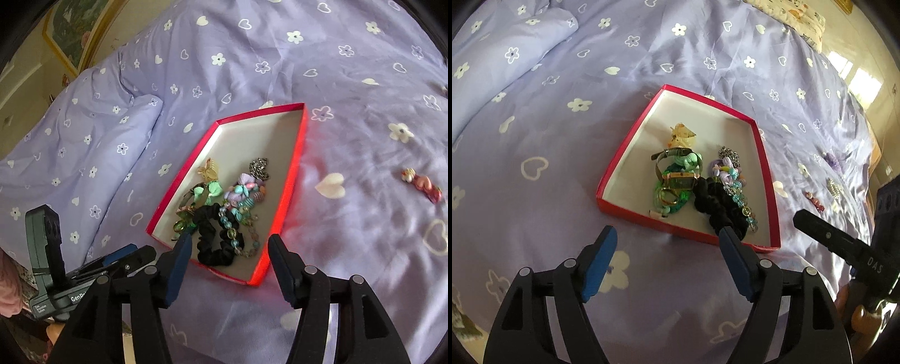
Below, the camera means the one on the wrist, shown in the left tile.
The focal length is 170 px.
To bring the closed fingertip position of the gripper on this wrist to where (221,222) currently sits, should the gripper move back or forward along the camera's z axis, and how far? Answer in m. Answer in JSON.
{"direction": "forward", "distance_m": 0.080}

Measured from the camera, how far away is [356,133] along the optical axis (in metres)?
0.180

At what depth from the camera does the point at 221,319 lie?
0.117 m

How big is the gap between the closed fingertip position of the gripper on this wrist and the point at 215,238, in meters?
0.080

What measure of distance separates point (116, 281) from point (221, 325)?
0.315 ft

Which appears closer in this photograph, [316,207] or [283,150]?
[316,207]

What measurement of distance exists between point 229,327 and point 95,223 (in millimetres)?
556

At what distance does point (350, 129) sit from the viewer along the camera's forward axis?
19.1cm

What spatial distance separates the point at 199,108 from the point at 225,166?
0.312 meters

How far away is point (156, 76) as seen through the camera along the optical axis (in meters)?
0.543

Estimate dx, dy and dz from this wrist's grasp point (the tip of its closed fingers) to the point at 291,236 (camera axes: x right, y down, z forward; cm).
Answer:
(6.2, 0.8, 2.9)

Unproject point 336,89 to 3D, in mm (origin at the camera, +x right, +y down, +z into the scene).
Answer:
(210, -198, 237)

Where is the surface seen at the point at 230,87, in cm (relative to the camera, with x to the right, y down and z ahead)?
(0.9, -29.7, 42.5)

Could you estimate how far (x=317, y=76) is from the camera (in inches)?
11.04

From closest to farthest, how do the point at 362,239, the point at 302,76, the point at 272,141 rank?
the point at 362,239, the point at 272,141, the point at 302,76

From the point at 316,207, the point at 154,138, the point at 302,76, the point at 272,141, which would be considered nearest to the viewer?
the point at 316,207

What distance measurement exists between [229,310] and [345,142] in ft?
0.782

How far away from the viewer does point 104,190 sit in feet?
1.581

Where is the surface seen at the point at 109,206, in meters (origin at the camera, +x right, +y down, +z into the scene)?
(-0.400, 0.049, 0.487)

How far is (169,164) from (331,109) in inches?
15.18

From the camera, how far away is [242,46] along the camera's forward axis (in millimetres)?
358

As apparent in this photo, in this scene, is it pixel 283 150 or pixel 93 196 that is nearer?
pixel 283 150

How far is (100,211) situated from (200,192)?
0.449m

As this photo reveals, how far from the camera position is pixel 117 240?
0.338 metres

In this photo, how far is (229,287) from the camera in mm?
146

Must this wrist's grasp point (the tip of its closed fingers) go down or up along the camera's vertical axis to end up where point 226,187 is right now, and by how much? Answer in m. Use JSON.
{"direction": "up", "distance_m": 0.044}

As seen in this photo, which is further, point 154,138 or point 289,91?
point 154,138
